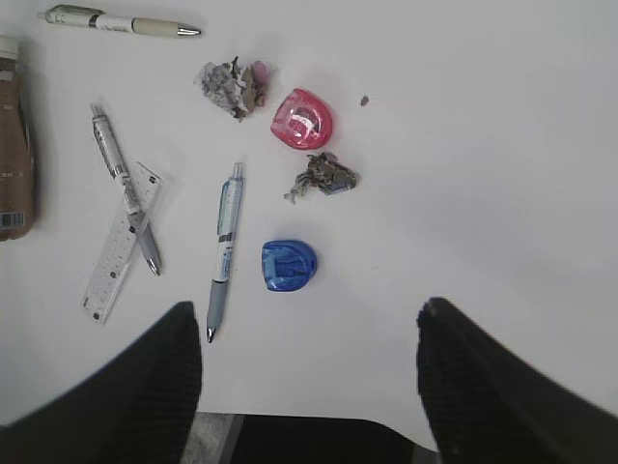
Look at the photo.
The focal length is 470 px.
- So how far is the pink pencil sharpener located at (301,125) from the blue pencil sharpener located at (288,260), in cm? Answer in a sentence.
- A string stretched from the pink pencil sharpener located at (301,125) to the blue pencil sharpener located at (288,260) would measure 9.8 cm.
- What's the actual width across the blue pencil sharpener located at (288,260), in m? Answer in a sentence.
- Measured across, the blue pencil sharpener located at (288,260) comes to 0.041 m.
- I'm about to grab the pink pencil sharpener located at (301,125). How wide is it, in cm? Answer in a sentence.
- The breadth of the pink pencil sharpener located at (301,125) is about 4.1 cm.
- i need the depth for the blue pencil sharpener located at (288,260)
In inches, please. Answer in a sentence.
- The distance between the lens and the blue pencil sharpener located at (288,260) is 13.7 in.
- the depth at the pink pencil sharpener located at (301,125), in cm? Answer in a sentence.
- Measured from the camera, the pink pencil sharpener located at (301,125) is 32.8 cm away.
